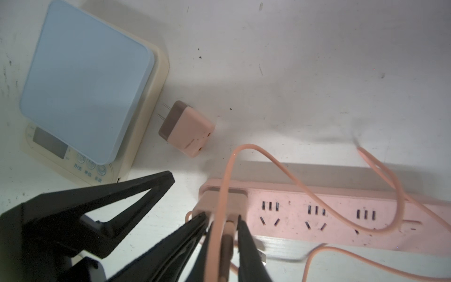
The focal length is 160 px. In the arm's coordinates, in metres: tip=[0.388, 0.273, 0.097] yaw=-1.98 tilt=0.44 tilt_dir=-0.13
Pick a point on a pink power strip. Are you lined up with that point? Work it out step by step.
Pink power strip: at (341, 210)
Spot straight below the gripper: (228, 230)
Offset right in the image ≈ 0.096 m
Offset up in the image ≈ -0.011 m (measured in the arm's xy plane; from this camera angle, the point appears above the landing spot)
Image right, in the arm's axes = (cos(yaw), sin(yaw)) = (cos(-1.98), sin(-1.98)) = (-0.398, -0.917)
Image up, in the arm's axes = (-sin(yaw), cos(yaw)) = (0.917, -0.398)
Move = offset right × image right + offset up × image up = 0.096 × (-0.398, -0.917) + (-0.011) × (0.917, -0.398) = (-0.048, -0.084) m
Goal = tip + move = (0.388, 0.273) + (-0.048, -0.084) = (0.340, 0.189) m
Distance to move = √((-0.048)² + (-0.084)²) = 0.097 m
Lined up (within 0.02 m)? 0.097 ≥ 0.02, so no
